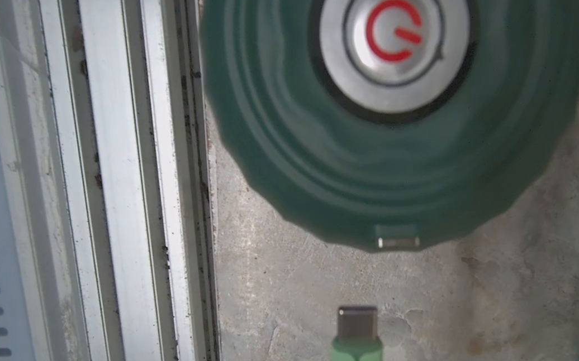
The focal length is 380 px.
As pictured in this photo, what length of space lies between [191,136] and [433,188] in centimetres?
15.3

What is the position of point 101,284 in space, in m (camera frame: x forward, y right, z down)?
(0.217, -0.098, 0.053)

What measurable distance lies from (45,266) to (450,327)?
0.213 m

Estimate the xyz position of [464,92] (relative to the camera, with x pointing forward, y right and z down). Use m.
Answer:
(0.064, 0.031, -0.015)

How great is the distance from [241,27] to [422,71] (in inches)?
1.32

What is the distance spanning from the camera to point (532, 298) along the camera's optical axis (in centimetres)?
16.7

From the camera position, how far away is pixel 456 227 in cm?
7.1

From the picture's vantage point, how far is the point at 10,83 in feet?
0.695

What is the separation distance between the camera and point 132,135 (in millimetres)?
202

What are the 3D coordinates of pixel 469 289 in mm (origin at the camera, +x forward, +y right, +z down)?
(174, 91, 52)

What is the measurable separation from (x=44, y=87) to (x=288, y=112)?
182mm

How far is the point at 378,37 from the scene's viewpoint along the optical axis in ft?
0.216

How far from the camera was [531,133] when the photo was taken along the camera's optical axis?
0.064 m

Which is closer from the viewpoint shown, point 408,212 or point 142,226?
point 408,212

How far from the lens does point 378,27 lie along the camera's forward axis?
0.216 feet

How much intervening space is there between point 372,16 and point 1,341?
0.843ft

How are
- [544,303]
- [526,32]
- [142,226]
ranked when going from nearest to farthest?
[526,32], [544,303], [142,226]

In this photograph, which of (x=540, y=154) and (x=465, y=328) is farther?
(x=465, y=328)

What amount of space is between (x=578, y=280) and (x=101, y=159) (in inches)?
9.60

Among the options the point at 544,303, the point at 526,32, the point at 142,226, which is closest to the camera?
the point at 526,32

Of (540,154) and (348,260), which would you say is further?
(348,260)

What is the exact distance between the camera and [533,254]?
0.166 metres

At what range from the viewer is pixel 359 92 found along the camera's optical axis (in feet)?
0.222
